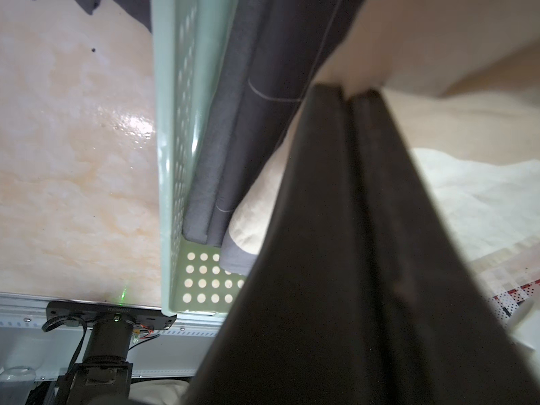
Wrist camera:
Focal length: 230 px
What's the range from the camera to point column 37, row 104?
150 mm
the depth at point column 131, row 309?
368 mm
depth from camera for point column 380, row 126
74 mm
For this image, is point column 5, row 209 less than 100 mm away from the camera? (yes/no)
No
